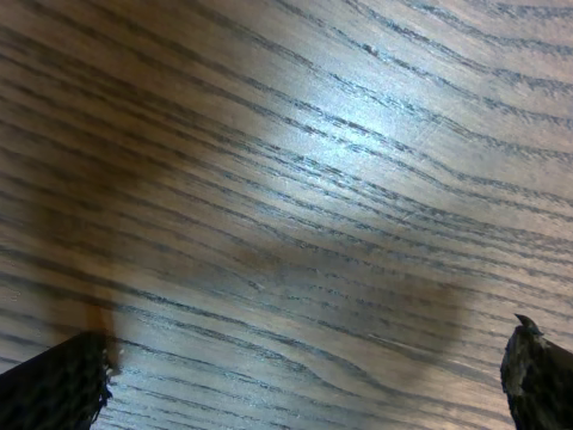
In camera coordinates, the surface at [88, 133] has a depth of 3 inches.
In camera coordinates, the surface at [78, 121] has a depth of 3 inches.
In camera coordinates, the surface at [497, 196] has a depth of 4 inches.
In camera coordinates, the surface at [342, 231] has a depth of 4 inches.
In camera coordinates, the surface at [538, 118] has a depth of 4 inches.
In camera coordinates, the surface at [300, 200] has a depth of 4 inches.
